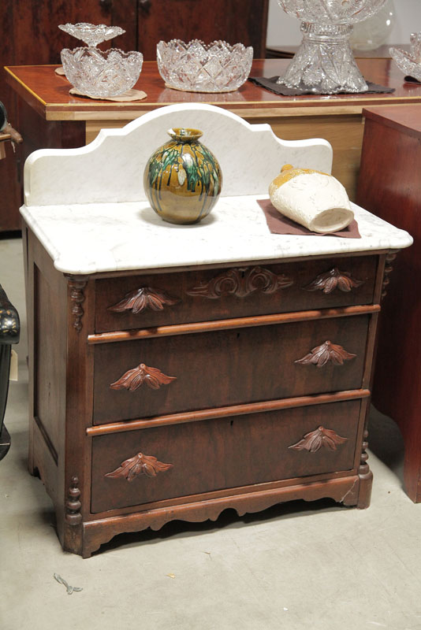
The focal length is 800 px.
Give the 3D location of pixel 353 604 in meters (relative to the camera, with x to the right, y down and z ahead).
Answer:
(0.33, 0.67, 1.84)

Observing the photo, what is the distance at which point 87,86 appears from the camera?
2.16 meters

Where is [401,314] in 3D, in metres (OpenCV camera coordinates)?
(0.53, 0.00, 2.22)

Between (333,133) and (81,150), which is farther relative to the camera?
(333,133)

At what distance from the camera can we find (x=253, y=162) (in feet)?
7.02

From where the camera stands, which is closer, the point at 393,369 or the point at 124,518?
the point at 124,518

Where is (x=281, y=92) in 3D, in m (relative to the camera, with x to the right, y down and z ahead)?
(0.21, -0.65, 2.34)

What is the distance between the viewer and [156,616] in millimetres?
1772

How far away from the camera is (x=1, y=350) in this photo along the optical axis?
1.54 m

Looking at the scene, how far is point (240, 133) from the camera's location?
2094mm

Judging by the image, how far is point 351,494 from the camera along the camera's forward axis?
2164 millimetres

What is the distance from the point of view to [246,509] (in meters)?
2.06

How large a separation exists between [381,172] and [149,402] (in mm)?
935

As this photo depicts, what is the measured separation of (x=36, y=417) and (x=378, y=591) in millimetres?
985

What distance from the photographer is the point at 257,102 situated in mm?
2227

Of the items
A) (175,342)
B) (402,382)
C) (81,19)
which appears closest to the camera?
(175,342)

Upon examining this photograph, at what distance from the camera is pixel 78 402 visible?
1.79m

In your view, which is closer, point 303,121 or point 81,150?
point 81,150

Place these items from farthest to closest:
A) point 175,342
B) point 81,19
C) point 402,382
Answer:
point 81,19 → point 402,382 → point 175,342

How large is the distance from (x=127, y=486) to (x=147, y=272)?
55cm

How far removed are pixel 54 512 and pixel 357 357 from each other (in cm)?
90

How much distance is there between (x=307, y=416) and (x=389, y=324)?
43 cm

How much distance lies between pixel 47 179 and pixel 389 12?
120 inches
